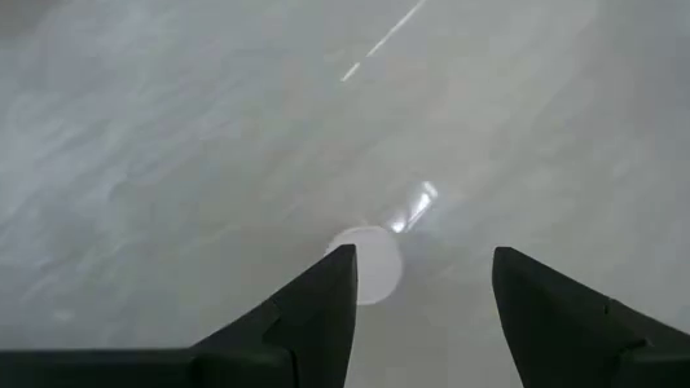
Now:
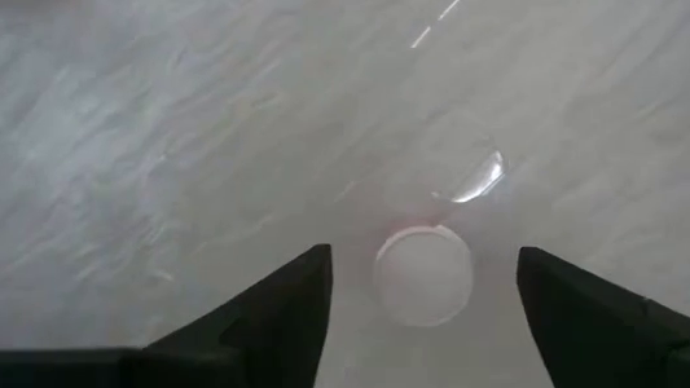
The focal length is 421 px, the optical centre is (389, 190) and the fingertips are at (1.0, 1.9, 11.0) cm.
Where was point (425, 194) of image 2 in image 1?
[362, 211]
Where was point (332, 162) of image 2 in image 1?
[279, 183]
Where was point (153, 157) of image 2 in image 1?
[113, 177]
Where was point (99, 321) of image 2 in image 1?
[54, 327]
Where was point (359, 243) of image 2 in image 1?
[305, 252]
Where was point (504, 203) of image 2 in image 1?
[430, 218]
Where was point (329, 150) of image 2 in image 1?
[276, 173]
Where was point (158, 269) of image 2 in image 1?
[117, 278]
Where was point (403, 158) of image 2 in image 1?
[341, 180]
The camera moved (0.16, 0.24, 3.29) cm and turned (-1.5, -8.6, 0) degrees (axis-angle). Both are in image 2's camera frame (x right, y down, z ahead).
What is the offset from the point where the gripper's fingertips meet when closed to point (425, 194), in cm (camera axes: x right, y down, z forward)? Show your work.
In image 1: (362, 211)
Lens distortion: small
Without the rotation = (362, 211) rotated by (1.5, 8.6, 0) degrees = (425, 200)
Parallax in y = 200 − 194 = 6 px, too small to triangulate
Depth by eye ≈ 17.0 cm
Right of the camera = (x − centre x) × depth ÷ focal length = (425 − 389) × 17.0 ÷ 421 = 1.5 cm
Down from the camera = (y − centre y) × depth ÷ focal length = (194 − 190) × 17.0 ÷ 421 = 0.2 cm
Offset = (right, down, depth) − fingertips = (1.5, 0.2, 17.0) − (1.0, 1.9, 11.0) = (0.5, -1.7, 6.0) cm
Between the fingers? no
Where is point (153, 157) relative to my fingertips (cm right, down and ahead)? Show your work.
In image 1: (113, 177)
Lens distortion: small
Without the rotation = (113, 177) rotated by (1.5, 8.6, 0) degrees = (196, 167)
Parallax in x = 196 − 153 = 43 px
Pixels from centre = 196 − 389 = -193 px
Depth = (focal length × move right − pixels from centre × move ahead) ÷ parallax = (421 × 0.16 − (-193) × 3.29) ÷ 43 = (67.36 − (-634.97)) ÷ 43 = 702.33 ÷ 43 = 16.3 cm
Right of the camera = (x − centre x) × depth ÷ focal length = (153 − 389) × 16.3 ÷ 421 = -9.1 cm
Down from the camera = (y − centre y) × depth ÷ focal length = (157 − 190) × 16.3 ÷ 421 = -1.3 cm
Offset = (right, down, depth) − fingertips = (-9.1, -1.3, 16.3) − (1.0, 1.9, 11.0) = (-10.1, -3.2, 5.3) cm
Between the fingers? no
